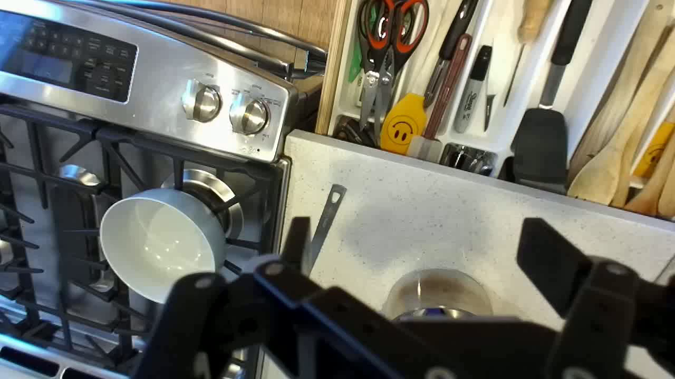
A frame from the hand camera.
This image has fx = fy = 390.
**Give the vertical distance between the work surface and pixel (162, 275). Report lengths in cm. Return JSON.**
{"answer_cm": 7.3}

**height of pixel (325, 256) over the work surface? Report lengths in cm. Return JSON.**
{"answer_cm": 0.0}

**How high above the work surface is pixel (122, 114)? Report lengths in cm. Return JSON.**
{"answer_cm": 2.7}

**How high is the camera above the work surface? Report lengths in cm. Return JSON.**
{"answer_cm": 51.5}

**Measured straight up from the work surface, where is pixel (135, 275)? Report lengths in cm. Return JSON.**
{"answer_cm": 9.0}

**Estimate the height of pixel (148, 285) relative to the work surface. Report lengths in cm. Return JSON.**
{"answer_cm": 9.3}

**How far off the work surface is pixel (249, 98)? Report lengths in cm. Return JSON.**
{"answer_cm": 1.7}

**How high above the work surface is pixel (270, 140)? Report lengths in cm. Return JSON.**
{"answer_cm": 2.3}

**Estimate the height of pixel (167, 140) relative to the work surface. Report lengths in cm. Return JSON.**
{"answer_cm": 2.4}

